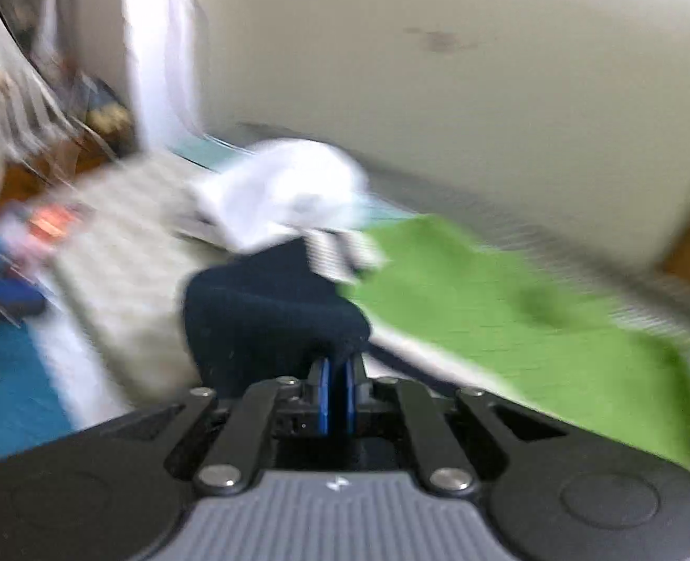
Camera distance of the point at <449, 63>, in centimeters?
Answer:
About 40.5 centimeters.
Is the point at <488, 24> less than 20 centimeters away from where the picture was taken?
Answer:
no
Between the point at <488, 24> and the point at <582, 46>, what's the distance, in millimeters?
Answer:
Just about 111 millimeters.
